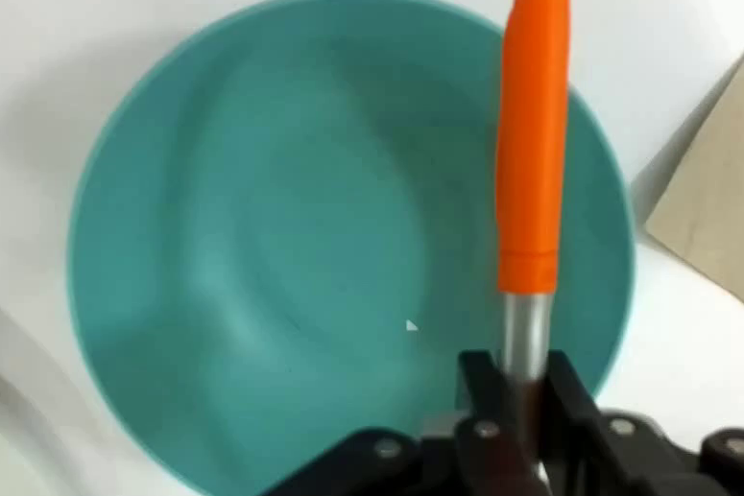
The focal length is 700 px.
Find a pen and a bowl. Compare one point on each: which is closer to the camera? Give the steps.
Pen: pixel (531, 155), depth: about 14.2 cm
Bowl: pixel (132, 262), depth: about 22.6 cm
Compare the depths: 14.2 < 22.6
Answer: pen
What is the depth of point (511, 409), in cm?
13.9
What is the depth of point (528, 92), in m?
0.14
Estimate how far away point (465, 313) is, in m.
0.28
